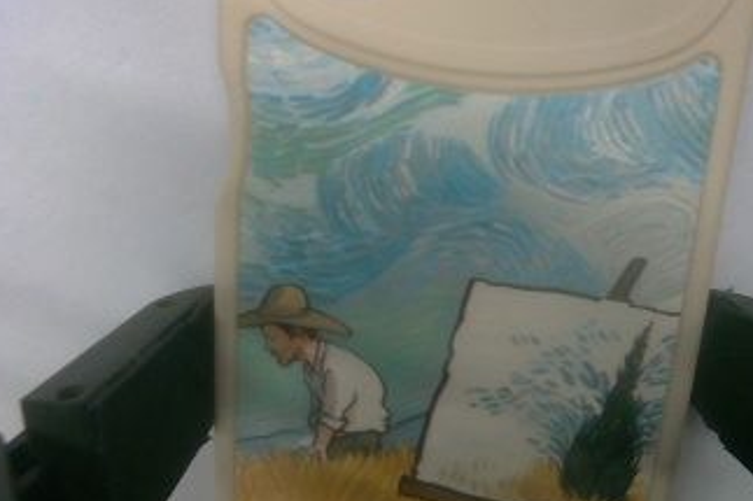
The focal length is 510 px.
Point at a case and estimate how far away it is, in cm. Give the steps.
Position in the image: (465, 280)
Edges: (217, 270), (709, 270)
Apparent size = 709 − 217 = 492 px
True size ≈ 7.4 cm
Depth = focal length × true size / apparent size = 510 × 7.4 / 492 = 7.7 cm
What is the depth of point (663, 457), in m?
0.08
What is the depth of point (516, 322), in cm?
7.6
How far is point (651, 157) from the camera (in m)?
0.07
